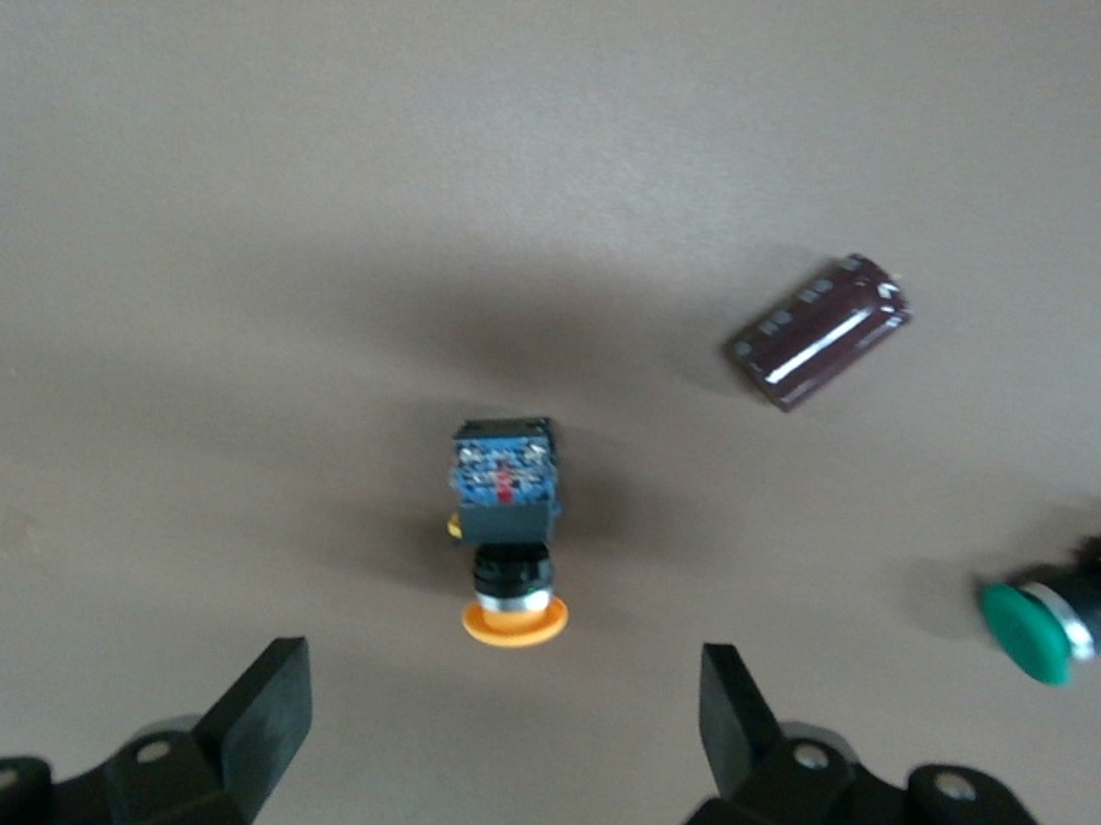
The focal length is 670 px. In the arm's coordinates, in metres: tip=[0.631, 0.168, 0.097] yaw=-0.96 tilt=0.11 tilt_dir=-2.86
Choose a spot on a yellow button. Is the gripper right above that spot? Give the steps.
Yellow button: at (508, 542)
Spot straight below the gripper: (528, 542)
Gap right in the picture ≈ -0.008 m
Gap up in the picture ≈ -0.001 m
Picture right, in the arm's axes = (cos(yaw), sin(yaw)) = (cos(-0.96), sin(-0.96)) = (0.574, -0.819)
Picture up, in the arm's axes = (-sin(yaw), cos(yaw)) = (0.819, 0.574)
Move = gap right × picture right + gap up × picture up = -0.008 × (0.574, -0.819) + (-0.001) × (0.819, 0.574) = (-0.005, 0.006) m
Target = tip + move = (0.631, 0.168) + (-0.005, 0.006) = (0.626, 0.174) m
Distance to move = √((-0.005)² + 0.006²) = 0.008 m
Lined up (within 0.02 m)? 0.008 < 0.02, so yes
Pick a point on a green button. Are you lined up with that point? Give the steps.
Green button: at (1033, 628)
Spot straight below the gripper: (528, 542)
Gap right in the picture ≈ 0.182 m
Gap up in the picture ≈ -0.037 m
Picture right, in the arm's axes = (cos(yaw), sin(yaw)) = (cos(-0.96), sin(-0.96)) = (0.574, -0.819)
Picture up, in the arm's axes = (-sin(yaw), cos(yaw)) = (0.819, 0.574)
Move = gap right × picture right + gap up × picture up = 0.182 × (0.574, -0.819) + (-0.037) × (0.819, 0.574) = (0.074, -0.170) m
Target = tip + move = (0.631, 0.168) + (0.074, -0.170) = (0.705, -0.002) m
Distance to move = √(0.074² + (-0.170)²) = 0.185 m
Lined up (within 0.02 m)? 0.185 ≥ 0.02, so no
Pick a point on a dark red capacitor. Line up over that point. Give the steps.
Dark red capacitor: at (821, 332)
Spot straight below the gripper: (528, 542)
Gap right in the picture ≈ 0.097 m
Gap up in the picture ≈ 0.072 m
Picture right, in the arm's axes = (cos(yaw), sin(yaw)) = (cos(-0.96), sin(-0.96)) = (0.574, -0.819)
Picture up, in the arm's axes = (-sin(yaw), cos(yaw)) = (0.819, 0.574)
Move = gap right × picture right + gap up × picture up = 0.097 × (0.574, -0.819) + 0.072 × (0.819, 0.574) = (0.115, -0.038) m
Target = tip + move = (0.631, 0.168) + (0.115, -0.038) = (0.746, 0.130) m
Distance to move = √(0.115² + (-0.038)²) = 0.121 m
Lined up already (within 0.02 m)? 0.121 ≥ 0.02, so no
